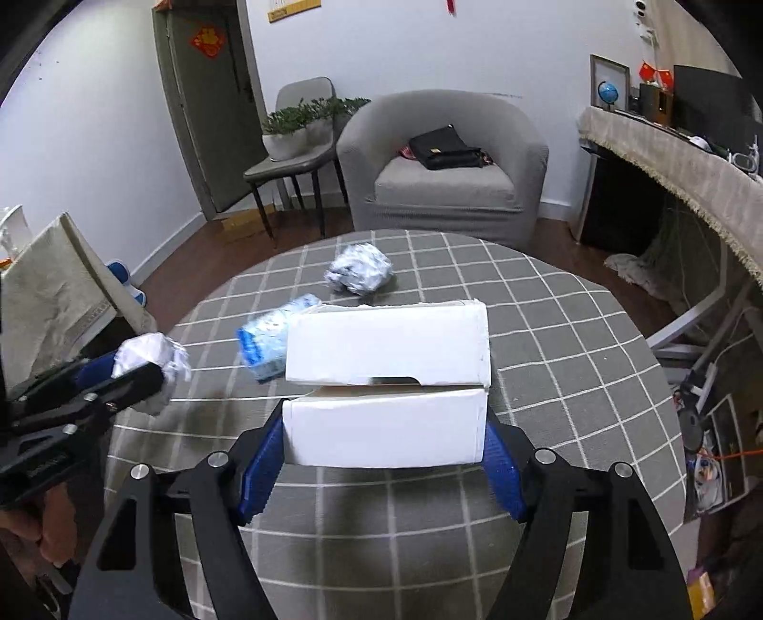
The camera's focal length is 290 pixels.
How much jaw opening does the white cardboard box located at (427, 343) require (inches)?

Roughly 1 inch.

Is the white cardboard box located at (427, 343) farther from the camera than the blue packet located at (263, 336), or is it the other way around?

Looks like the blue packet.

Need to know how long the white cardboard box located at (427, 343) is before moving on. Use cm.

close to 7 centimetres

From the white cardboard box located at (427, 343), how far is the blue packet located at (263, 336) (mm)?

Best guess: 160 millimetres.

